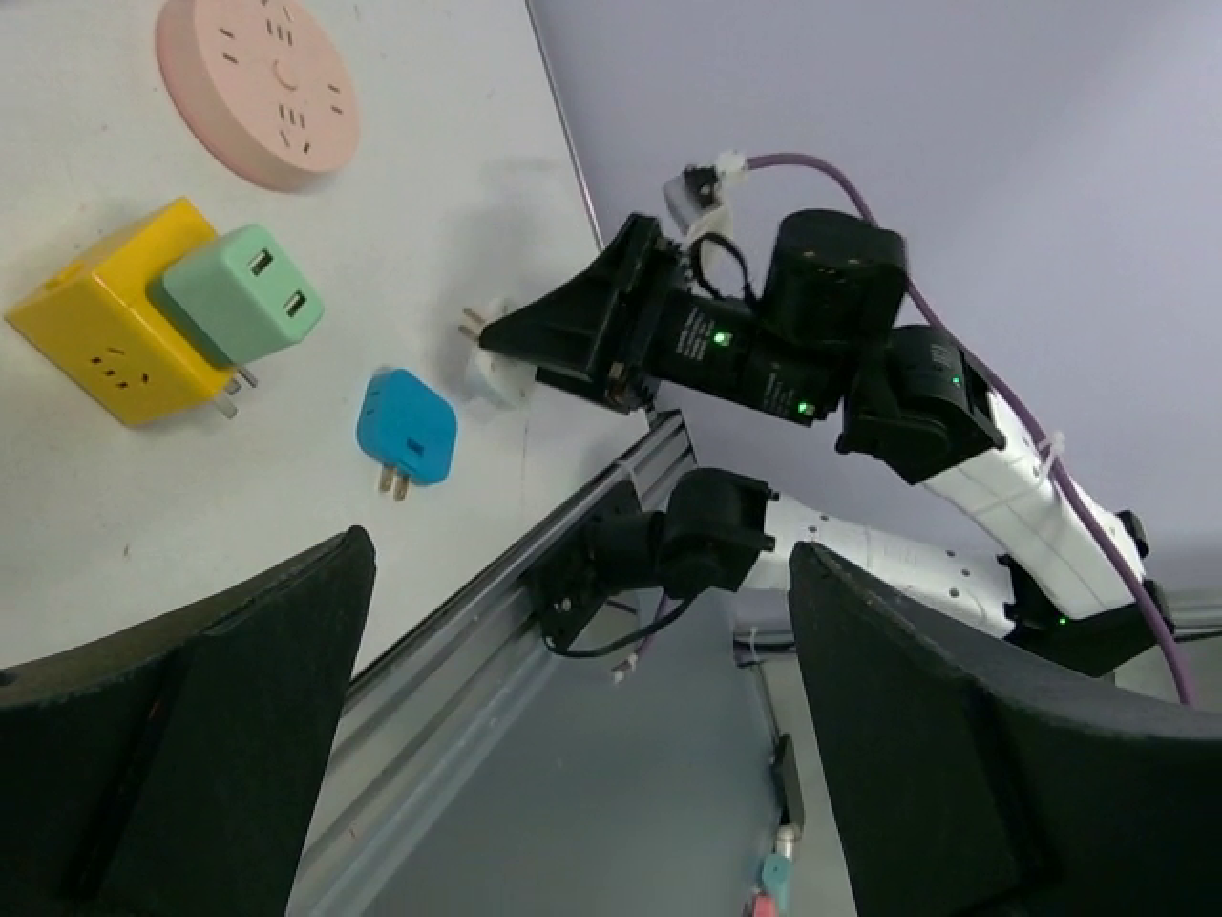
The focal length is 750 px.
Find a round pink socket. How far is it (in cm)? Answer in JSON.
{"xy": [256, 77], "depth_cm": 36.4}
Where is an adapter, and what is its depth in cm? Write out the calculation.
Location: (409, 425)
Endpoints: (380, 373), (432, 483)
Apparent size = √((432 - 380)² + (483 - 373)²) = 122 px
Actual size ≈ 7.2 cm
Depth = focal length · actual size / apparent size = 750 · 7.2 / 122 = 44.3 cm
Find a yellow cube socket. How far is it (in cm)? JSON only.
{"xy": [90, 319], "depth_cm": 26.4}
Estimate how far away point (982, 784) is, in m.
0.072
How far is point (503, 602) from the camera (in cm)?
52.1
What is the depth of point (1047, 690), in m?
0.076
